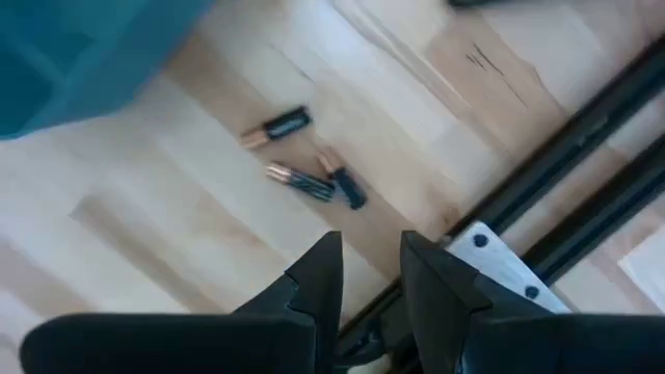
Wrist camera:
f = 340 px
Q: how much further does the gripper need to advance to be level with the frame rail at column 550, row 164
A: 11.7 centimetres
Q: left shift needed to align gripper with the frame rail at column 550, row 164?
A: no
